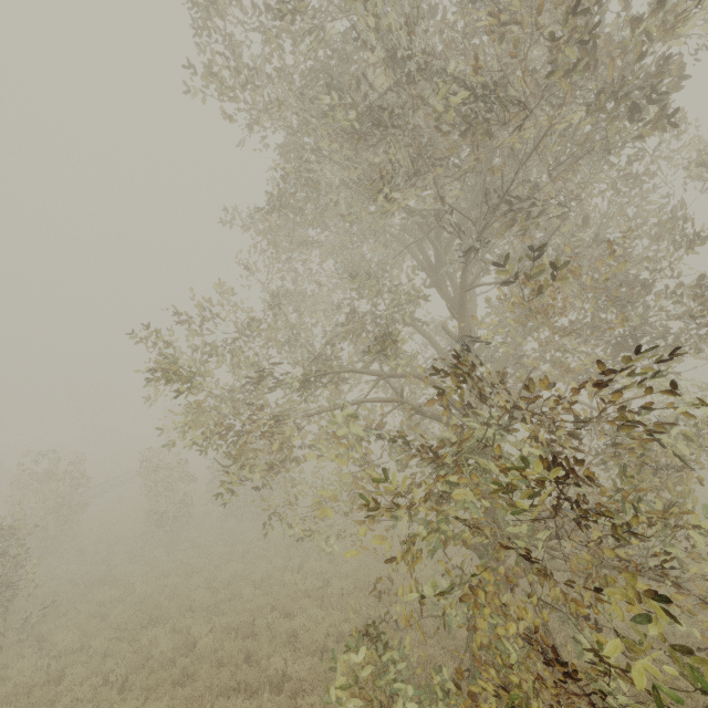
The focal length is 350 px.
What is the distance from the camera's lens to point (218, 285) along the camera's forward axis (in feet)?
22.9

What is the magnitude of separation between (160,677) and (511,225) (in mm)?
11550

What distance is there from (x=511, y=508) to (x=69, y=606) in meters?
14.7

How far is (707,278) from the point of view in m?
7.21

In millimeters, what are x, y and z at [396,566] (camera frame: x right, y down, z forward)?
(848, 4241, 7051)

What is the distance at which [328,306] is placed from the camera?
352 inches

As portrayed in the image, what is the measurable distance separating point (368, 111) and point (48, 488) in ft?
65.9

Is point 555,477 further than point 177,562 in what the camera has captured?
No

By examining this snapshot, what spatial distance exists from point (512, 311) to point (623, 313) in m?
1.31

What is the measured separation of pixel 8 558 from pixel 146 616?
4286mm

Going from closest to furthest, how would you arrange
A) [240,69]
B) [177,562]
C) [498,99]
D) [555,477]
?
[555,477] → [498,99] → [240,69] → [177,562]

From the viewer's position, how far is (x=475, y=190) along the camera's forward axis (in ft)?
23.1

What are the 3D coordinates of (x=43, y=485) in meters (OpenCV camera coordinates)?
(-13.74, 5.80, 15.67)

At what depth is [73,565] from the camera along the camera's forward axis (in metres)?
14.0

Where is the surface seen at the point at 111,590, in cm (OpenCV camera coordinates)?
(-784, 763, 1143)

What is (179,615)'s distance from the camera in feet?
34.7

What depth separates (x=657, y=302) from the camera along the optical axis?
22.2ft

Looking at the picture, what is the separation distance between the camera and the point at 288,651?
8.95 metres

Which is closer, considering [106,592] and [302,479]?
[302,479]

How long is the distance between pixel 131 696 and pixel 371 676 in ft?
22.6

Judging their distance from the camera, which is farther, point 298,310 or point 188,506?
point 188,506

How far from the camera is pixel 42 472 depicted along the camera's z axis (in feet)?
55.4

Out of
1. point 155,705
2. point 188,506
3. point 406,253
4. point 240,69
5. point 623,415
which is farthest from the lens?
point 188,506
